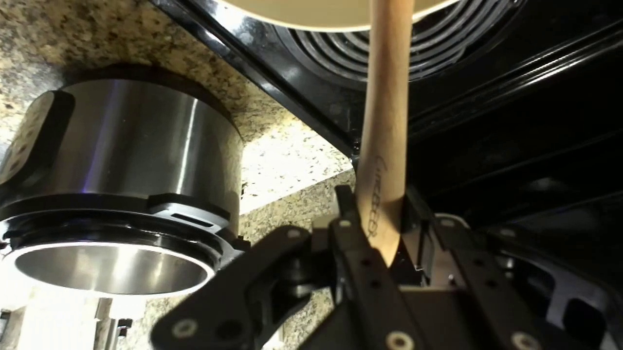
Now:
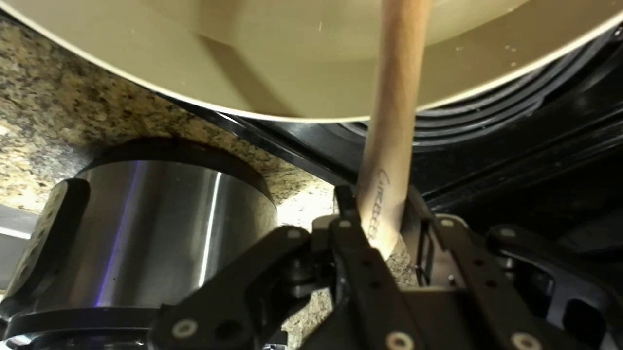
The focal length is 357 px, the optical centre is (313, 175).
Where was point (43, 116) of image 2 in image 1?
[26, 30]
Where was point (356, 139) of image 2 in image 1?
[320, 72]
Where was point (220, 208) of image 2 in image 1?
[197, 129]
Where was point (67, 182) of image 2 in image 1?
[53, 93]
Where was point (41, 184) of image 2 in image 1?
[7, 106]
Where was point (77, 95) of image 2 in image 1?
[66, 10]
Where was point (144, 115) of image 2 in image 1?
[129, 39]
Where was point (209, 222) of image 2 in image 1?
[186, 138]
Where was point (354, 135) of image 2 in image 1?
[319, 69]
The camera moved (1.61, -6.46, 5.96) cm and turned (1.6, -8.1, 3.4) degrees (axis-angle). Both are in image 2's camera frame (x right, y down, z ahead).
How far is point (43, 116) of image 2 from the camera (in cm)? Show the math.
Same point in image 1: (26, 30)
Lens distortion: small
Without the rotation = (26, 30) rotated by (-1.6, 8.1, -3.4) degrees = (97, 69)
Disparity in x = 97 − 43 = 54 px
Pixels from centre = 97 − 313 = -216 px
Depth = (focal length × move right − pixels from centre × move ahead) / disparity = (357 × 1.61 − (-216) × 5.96) / 54 = (574.77 − (-1287.36)) / 54 = 1862.13 / 54 = 34.5 cm
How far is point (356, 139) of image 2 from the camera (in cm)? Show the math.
Same point in image 1: (320, 72)
Lens distortion: small
Without the rotation = (320, 72) rotated by (-1.6, 8.1, -3.4) degrees = (365, 80)
Disparity in y = 80 − 139 = -59 px
Pixels from centre = 80 − 175 = -95 px
Depth = (focal length × move down − pixels from centre × move ahead) / disparity = (357 × (-6.46) − (-95) × 5.96) / (-59) = (-2306.22 − (-566.2)) / (-59) = -1740.02 / (-59) = 29.5 cm
